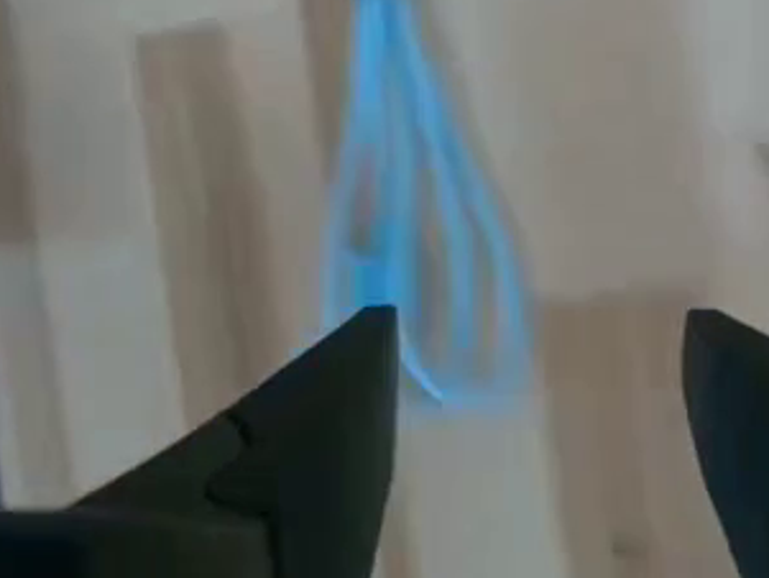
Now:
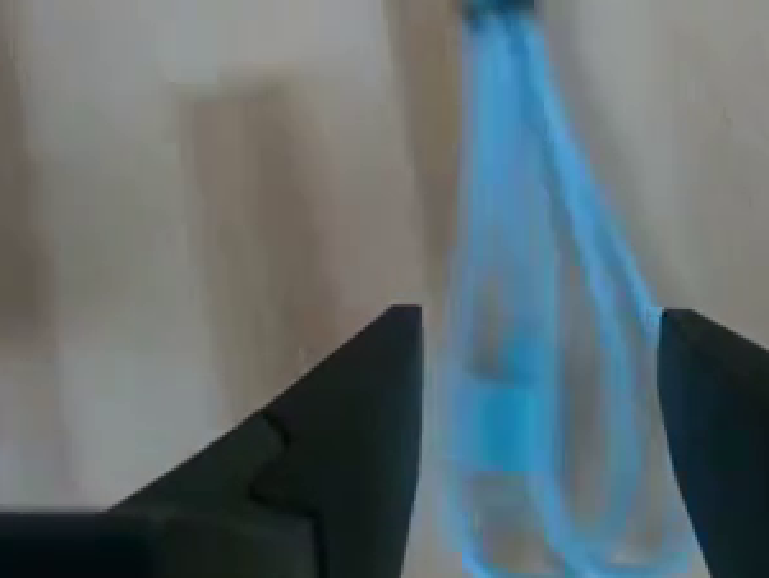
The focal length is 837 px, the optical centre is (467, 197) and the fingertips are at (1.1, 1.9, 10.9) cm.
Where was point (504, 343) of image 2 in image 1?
[374, 229]
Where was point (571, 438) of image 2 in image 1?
[422, 296]
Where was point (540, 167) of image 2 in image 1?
[404, 101]
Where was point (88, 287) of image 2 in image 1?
[60, 195]
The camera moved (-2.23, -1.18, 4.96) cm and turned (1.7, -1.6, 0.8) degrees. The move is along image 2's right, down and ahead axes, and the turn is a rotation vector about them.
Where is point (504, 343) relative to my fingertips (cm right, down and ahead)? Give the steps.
Same point in image 1: (374, 229)
Lens distortion: small
With the camera's turn undone = (374, 229) rotated by (-1.7, 1.6, -0.8) degrees = (398, 255)
Disparity in x = 398 - 504 = -106 px
Pixels from centre = 398 - 467 = -69 px
Depth = (focal length · move right - pixels from centre · move ahead) / disparity = (837 · (-2.23) - (-69) · 4.96) / (-106) = (-1866.51 - (-342.24)) / (-106) = -1524.27 / (-106) = 14.4 cm
Right of the camera = (x - centre x) · depth / focal length = (504 - 467) · 14.4 / 837 = 0.6 cm
Down from the camera = (y - centre y) · depth / focal length = (343 - 197) · 14.4 / 837 = 2.5 cm
From the fingertips = (right, down, depth) - fingertips = (0.6, 2.5, 14.4) - (1.1, 1.9, 10.9) = (-0.5, 0.6, 3.5) cm
Between the fingers? no
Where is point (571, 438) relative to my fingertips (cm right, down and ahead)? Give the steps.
Same point in image 1: (422, 296)
Lens distortion: small
With the camera's turn undone = (422, 296) rotated by (-1.7, 1.6, -0.8) degrees = (447, 322)
Disparity in x = 447 - 571 = -124 px
Pixels from centre = 447 - 467 = -20 px
Depth = (focal length · move right - pixels from centre · move ahead) / disparity = (837 · (-2.23) - (-20) · 4.96) / (-124) = (-1866.51 - (-99.2)) / (-124) = -1767.31 / (-124) = 14.3 cm
Right of the camera = (x - centre x) · depth / focal length = (571 - 467) · 14.3 / 837 = 1.8 cm
Down from the camera = (y - centre y) · depth / focal length = (438 - 197) · 14.3 / 837 = 4.1 cm
From the fingertips = (right, down, depth) - fingertips = (1.8, 4.1, 14.3) - (1.1, 1.9, 10.9) = (0.7, 2.2, 3.4) cm
Between the fingers? no
